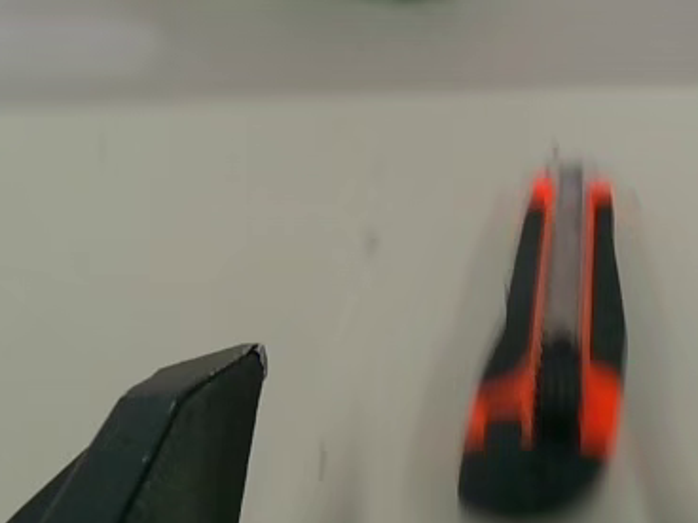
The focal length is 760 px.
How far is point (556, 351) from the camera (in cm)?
18.3
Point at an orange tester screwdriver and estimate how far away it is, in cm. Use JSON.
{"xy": [549, 400], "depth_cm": 17.3}
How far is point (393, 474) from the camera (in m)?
0.171
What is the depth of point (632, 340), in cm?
19.9
